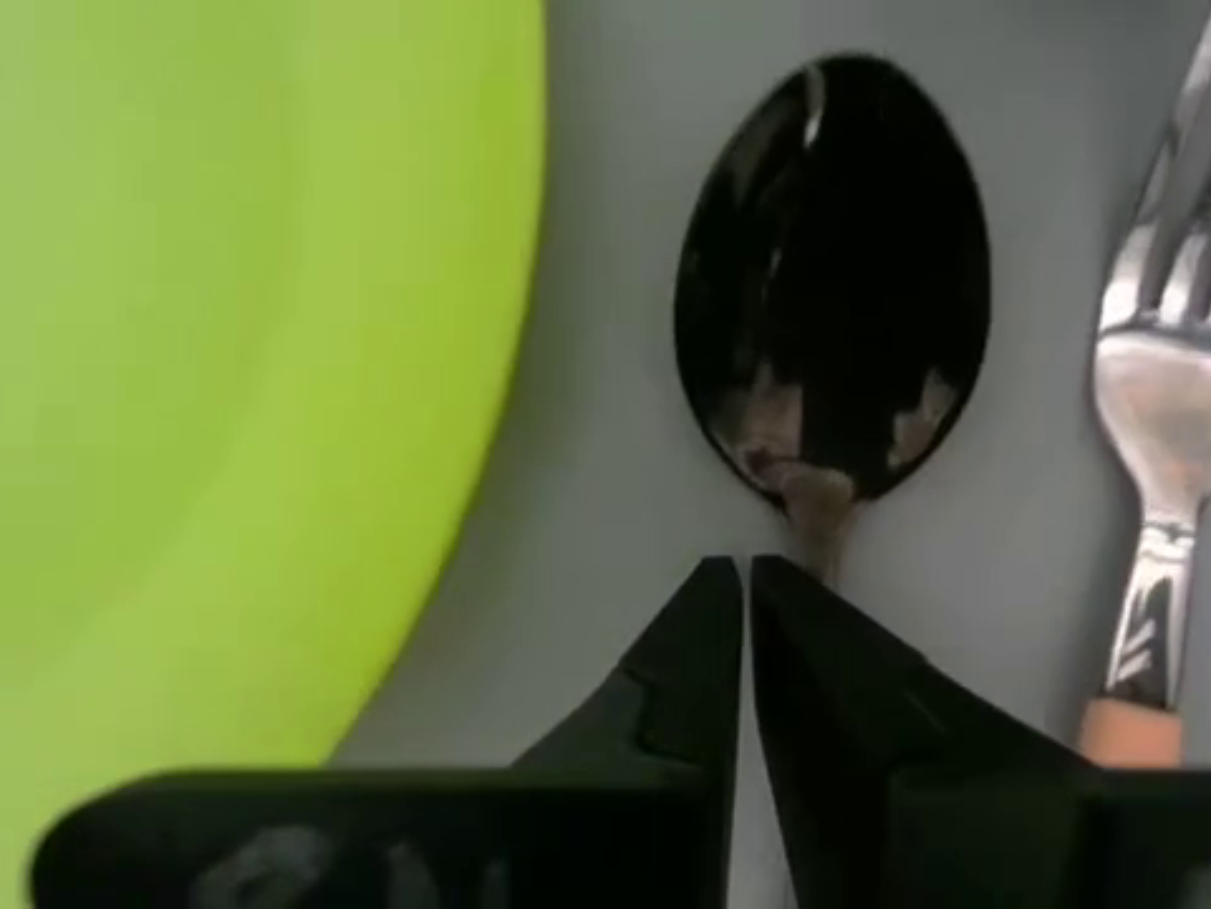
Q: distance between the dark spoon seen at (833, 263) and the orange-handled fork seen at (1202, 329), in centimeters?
Just about 5.1 cm.
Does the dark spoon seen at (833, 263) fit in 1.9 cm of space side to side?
no
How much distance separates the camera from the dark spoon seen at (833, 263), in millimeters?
I'd say 101 mm.
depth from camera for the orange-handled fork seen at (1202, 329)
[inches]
The orange-handled fork seen at (1202, 329) sits about 4.2 in away.
